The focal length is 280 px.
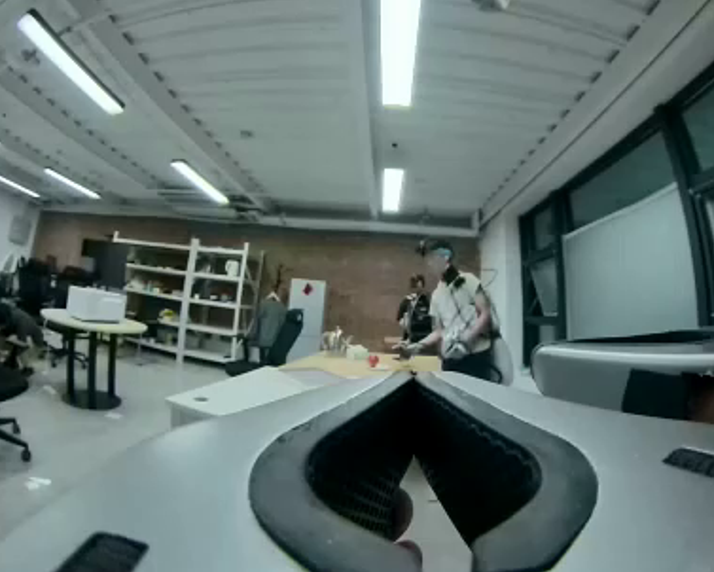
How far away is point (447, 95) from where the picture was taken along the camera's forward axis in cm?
191.5

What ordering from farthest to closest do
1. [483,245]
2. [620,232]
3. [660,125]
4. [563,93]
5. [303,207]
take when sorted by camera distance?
1. [303,207]
2. [483,245]
3. [620,232]
4. [563,93]
5. [660,125]

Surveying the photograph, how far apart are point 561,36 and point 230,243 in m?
5.542

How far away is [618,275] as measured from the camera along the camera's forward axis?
6.268 ft

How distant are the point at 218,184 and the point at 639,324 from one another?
5627mm

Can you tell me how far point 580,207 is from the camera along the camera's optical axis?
8.113ft

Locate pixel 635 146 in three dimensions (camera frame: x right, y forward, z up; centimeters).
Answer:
(232.8, 152.4, 109.4)

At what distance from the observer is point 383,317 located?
191.84 inches

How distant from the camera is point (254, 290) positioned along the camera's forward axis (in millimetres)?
4973

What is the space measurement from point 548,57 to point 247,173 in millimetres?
3934

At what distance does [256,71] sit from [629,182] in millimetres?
3375

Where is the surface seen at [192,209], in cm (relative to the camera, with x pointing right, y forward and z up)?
(-306.5, 493.1, 129.2)

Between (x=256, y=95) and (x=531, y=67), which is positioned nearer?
(x=531, y=67)

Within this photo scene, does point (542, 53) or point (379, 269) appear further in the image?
point (379, 269)

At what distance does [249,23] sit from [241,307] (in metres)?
3.981

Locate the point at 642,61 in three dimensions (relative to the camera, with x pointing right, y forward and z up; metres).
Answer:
(1.734, 0.865, 1.329)

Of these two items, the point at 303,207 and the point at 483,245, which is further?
the point at 303,207

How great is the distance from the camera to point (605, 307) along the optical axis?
2109mm

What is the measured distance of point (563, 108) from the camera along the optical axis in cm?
174.8

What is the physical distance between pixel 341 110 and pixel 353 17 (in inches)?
45.28

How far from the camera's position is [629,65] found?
977mm

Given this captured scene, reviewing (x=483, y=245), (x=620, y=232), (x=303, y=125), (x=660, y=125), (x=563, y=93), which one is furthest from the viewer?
(x=483, y=245)

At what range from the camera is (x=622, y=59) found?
1020 mm
